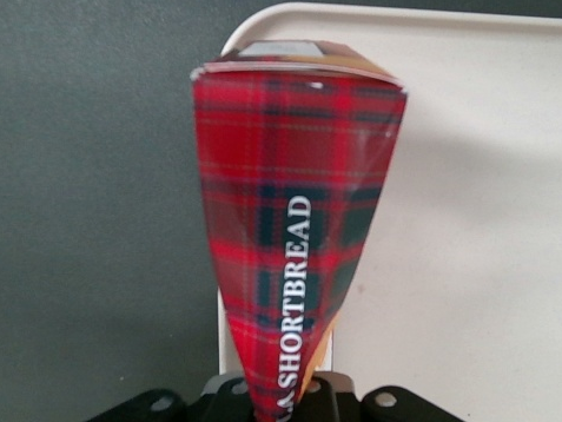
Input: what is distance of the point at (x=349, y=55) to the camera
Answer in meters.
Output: roughly 0.089 meters
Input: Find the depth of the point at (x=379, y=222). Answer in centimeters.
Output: roughly 21.8 centimeters
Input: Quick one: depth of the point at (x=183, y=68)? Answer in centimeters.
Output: roughly 20.3 centimeters
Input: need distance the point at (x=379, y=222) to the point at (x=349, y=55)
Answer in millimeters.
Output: roughly 138 millimeters
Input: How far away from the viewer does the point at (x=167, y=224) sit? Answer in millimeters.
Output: roughly 222 millimeters
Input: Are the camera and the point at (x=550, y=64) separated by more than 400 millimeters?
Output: no
